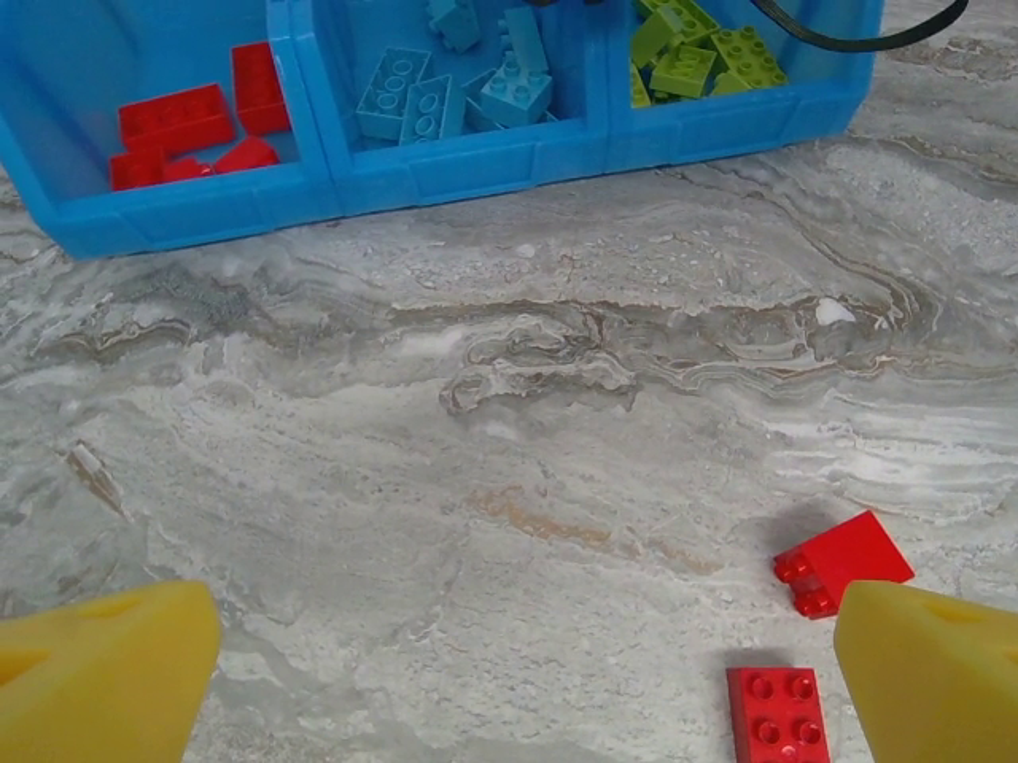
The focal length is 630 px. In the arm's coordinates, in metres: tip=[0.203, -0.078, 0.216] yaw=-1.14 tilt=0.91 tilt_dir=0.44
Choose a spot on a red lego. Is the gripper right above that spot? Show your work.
Red lego: pixel (856, 549)
Spot straight below the gripper: (530, 668)
Error right in the picture ≈ 0.140 m
Error up in the picture ≈ 0.047 m
Picture right, in the arm's axes = (cos(yaw), sin(yaw)) = (cos(-1.14), sin(-1.14)) = (0.418, -0.909)
Picture up, in the arm's axes = (-sin(yaw), cos(yaw)) = (0.909, 0.418)
Move = error right × picture right + error up × picture up = 0.140 × (0.418, -0.909) + 0.047 × (0.909, 0.418) = (0.101, -0.108) m
New position = tip + move = (0.203, -0.078) + (0.101, -0.108) = (0.304, -0.186) m
Length of the move = √(0.101² + (-0.108)²) = 0.148 m
Lined up (within 0.02 m)? 0.148 ≥ 0.02, so no
